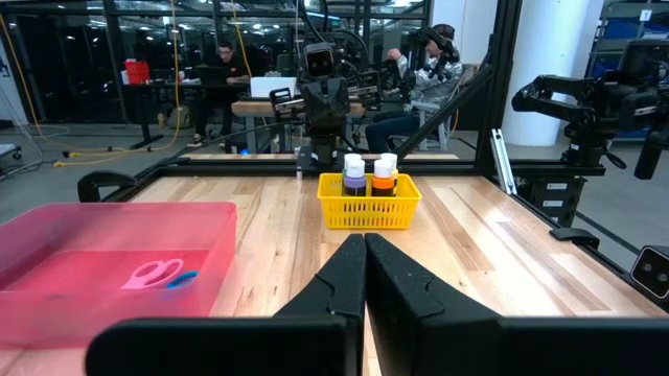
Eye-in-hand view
Measured from the camera, the closer of the point at (504, 100) and the point at (31, 219) is the point at (31, 219).
Given the point at (427, 275) and the point at (70, 27), the farther one from the lens is the point at (70, 27).
The point at (427, 275) and the point at (252, 216) are 0.521 m apart.
The point at (398, 162) is more remote from the camera than the point at (252, 216) by 0.210 m.
The straight-line distance between the point at (70, 27) and the point at (352, 308) is 5.664 m.
The point at (352, 308) sits 0.060 m from the camera.
